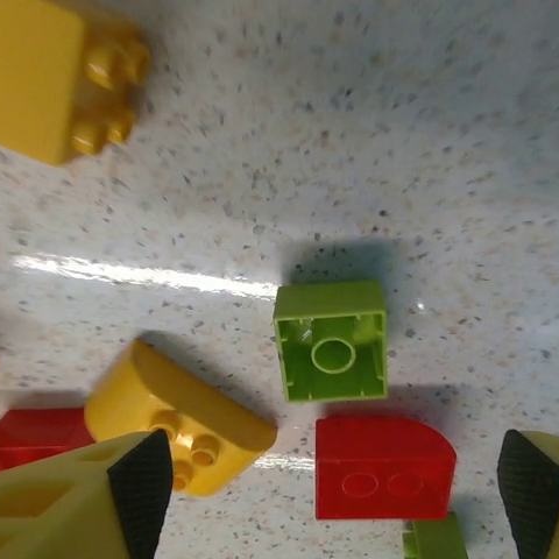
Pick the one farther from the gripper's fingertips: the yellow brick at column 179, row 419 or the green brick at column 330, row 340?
The yellow brick
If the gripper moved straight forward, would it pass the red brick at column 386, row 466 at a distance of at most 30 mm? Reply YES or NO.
NO
